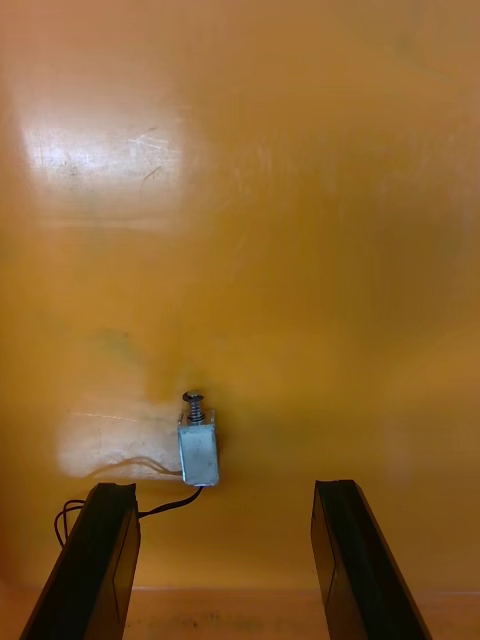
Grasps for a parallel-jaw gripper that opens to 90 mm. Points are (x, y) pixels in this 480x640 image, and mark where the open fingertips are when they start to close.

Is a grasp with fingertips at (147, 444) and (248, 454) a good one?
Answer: Yes

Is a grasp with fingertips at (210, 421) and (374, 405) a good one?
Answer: No

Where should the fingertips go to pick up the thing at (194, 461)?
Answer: [[144, 432], [253, 430]]

